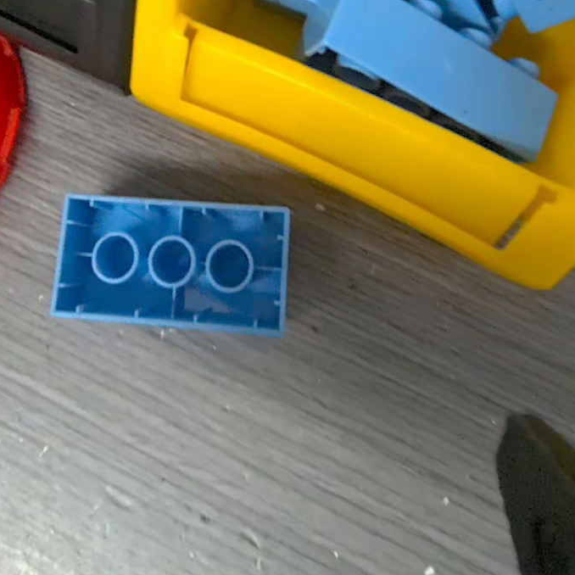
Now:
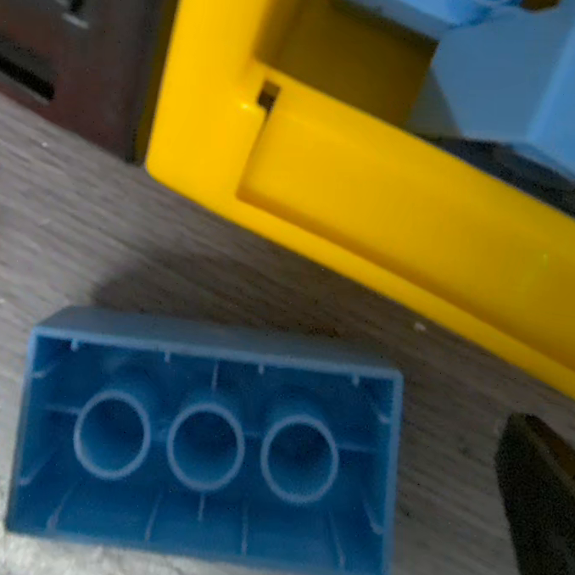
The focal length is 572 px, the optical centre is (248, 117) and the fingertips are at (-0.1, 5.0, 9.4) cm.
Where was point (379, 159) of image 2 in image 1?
[258, 66]
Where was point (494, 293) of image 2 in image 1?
[340, 149]
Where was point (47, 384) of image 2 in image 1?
[76, 230]
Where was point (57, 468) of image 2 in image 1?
[82, 281]
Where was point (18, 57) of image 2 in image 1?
[56, 32]
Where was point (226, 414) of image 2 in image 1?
[184, 241]
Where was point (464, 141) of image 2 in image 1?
[307, 57]
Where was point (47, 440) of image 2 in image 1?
[77, 264]
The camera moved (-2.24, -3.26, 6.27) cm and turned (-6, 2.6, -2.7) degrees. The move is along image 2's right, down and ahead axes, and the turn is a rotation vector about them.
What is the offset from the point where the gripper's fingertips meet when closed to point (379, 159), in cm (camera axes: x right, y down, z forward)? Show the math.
Match in image 1: (258, 66)
Lens distortion: small
Corrected for the turn = (258, 66) rotated by (6, -2.6, 2.7) degrees = (236, 5)
Shift in y = 5 - 159 = -154 px
Pixels from centre = 5 - 117 = -112 px
Depth = (focal length * move down - pixels from centre * move ahead) / shift = (572 * (-3.26) - (-112) * 6.27) / (-154) = (-1864.72 - (-702.24)) / (-154) = -1162.48 / (-154) = 7.5 cm
Right of the camera = (x - centre x) * depth / focal length = (379 - 248) * 7.5 / 572 = 1.7 cm
Down from the camera = (y - centre y) * depth / focal length = (159 - 117) * 7.5 / 572 = 0.6 cm
Offset = (right, down, depth) - fingertips = (1.7, 0.6, 7.5) - (-0.1, 5.0, 9.4) = (1.8, -4.4, -1.9) cm
Is that point where the fingertips would close? no
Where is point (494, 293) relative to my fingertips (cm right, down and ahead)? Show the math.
Match in image 1: (340, 149)
Lens distortion: small
Corrected for the turn = (340, 149) rotated by (6, -2.6, 2.7) degrees = (313, 93)
Shift in y = 93 - 293 = -200 px
Pixels from centre = 93 - 117 = -24 px
Depth = (focal length * move down - pixels from centre * move ahead) / shift = (572 * (-3.26) - (-24) * 6.27) / (-200) = (-1864.72 - (-150.48)) / (-200) = -1714.24 / (-200) = 8.6 cm
Right of the camera = (x - centre x) * depth / focal length = (494 - 248) * 8.6 / 572 = 3.7 cm
Down from the camera = (y - centre y) * depth / focal length = (293 - 117) * 8.6 / 572 = 2.6 cm
Offset = (right, down, depth) - fingertips = (3.7, 2.6, 8.6) - (-0.1, 5.0, 9.4) = (3.8, -2.4, -0.8) cm
Is that point where the fingertips would close? no
